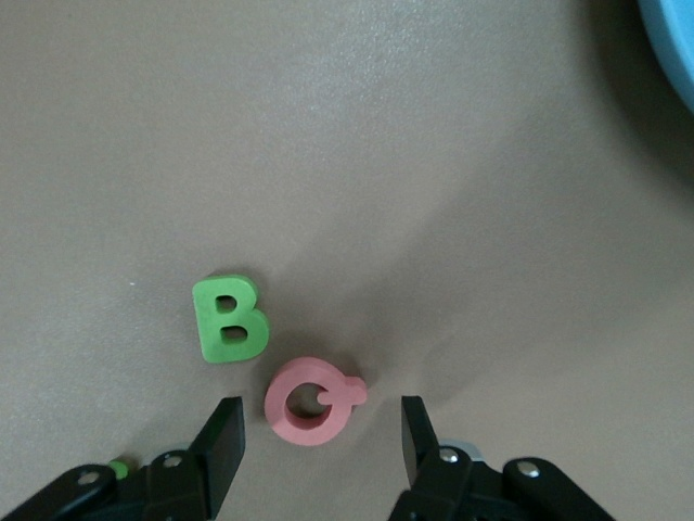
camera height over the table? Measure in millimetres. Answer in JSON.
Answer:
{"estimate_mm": 157}
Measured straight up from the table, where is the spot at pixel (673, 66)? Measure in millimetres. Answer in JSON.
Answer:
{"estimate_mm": 25}
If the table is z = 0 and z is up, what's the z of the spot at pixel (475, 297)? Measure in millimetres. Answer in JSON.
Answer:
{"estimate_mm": 0}
